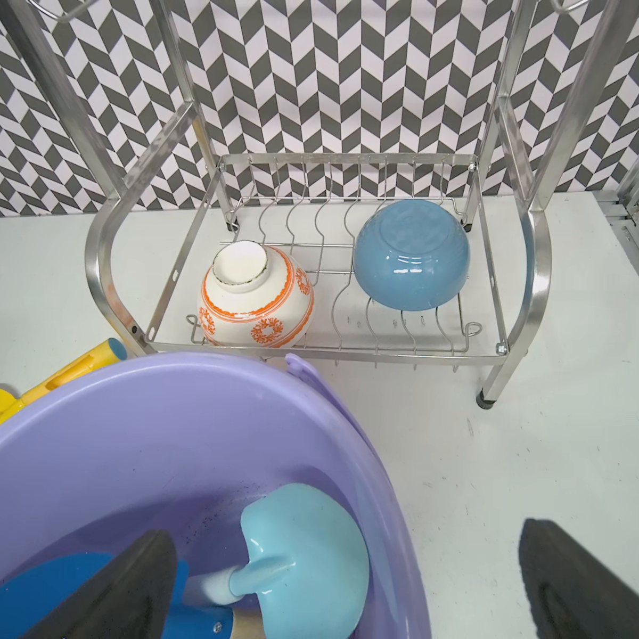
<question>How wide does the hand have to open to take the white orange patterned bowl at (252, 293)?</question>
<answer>Approximately 98 mm</answer>
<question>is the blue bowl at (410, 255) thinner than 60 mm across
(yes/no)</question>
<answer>No</answer>
